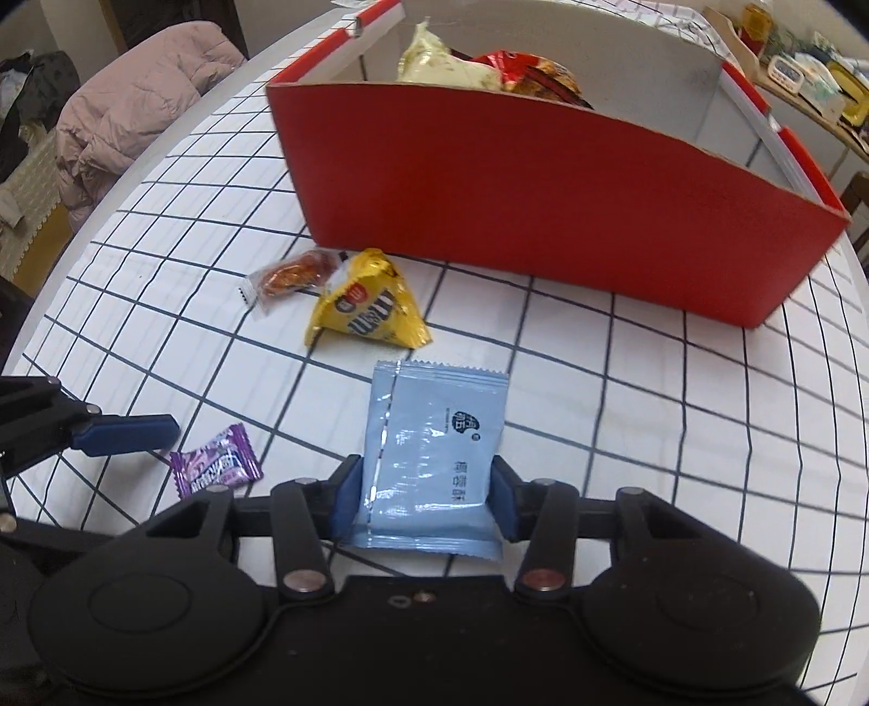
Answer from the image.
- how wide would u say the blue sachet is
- approx. 4.5cm
